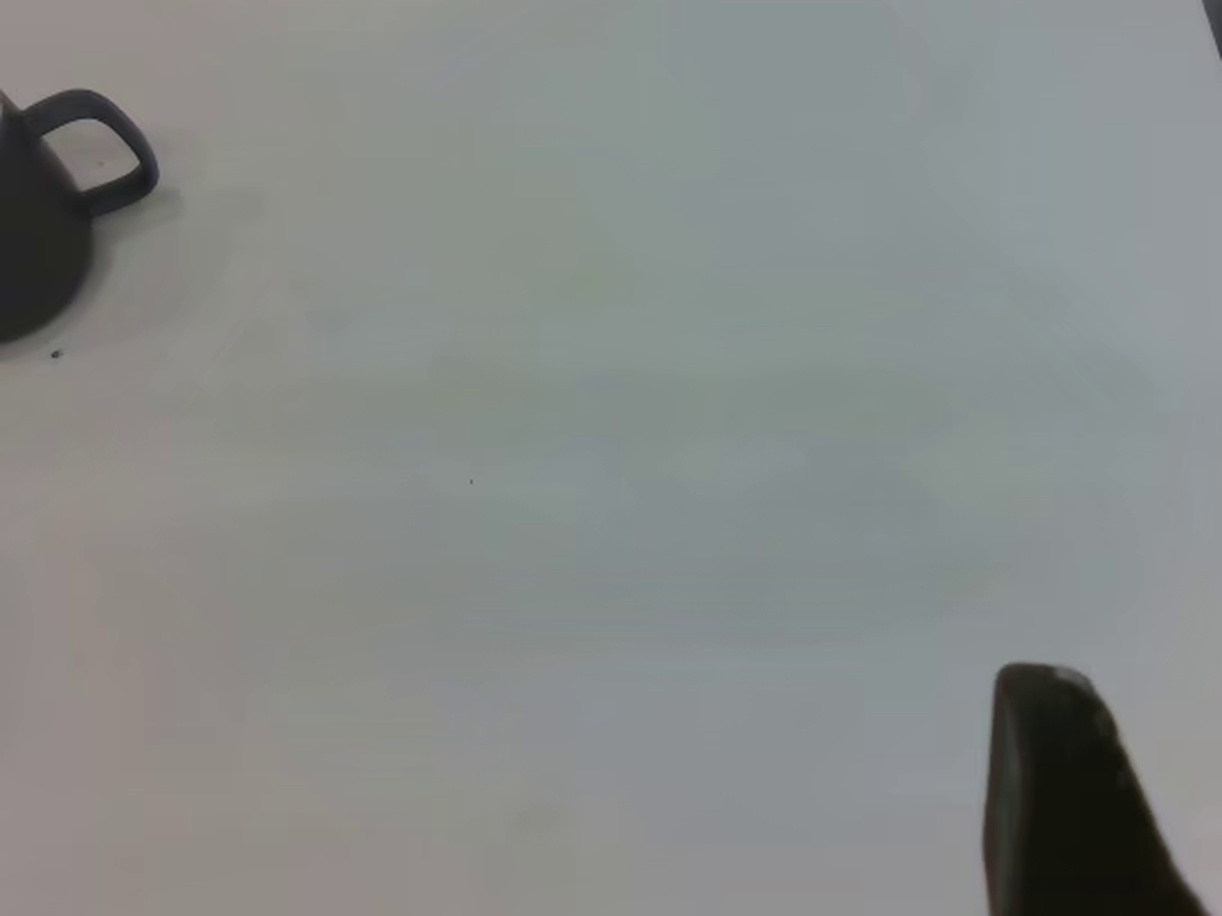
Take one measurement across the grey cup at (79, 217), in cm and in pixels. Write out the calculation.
Actual span ≈ 8.2 cm
Edge pixels: (79, 91), (79, 291)
Apparent span = 291 − 91 = 200 px
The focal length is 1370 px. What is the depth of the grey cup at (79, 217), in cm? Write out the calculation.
Distance = focal length × actual span / apparent span = 1370 × 8.2 / 200 = 56.2 cm
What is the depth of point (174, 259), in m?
0.583
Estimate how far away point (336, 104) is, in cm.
62.6
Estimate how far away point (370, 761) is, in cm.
47.0
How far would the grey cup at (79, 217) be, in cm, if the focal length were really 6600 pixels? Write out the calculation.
Distance = focal length × actual span / apparent span = 6600 × 8.2 / 200 = 270.6 cm
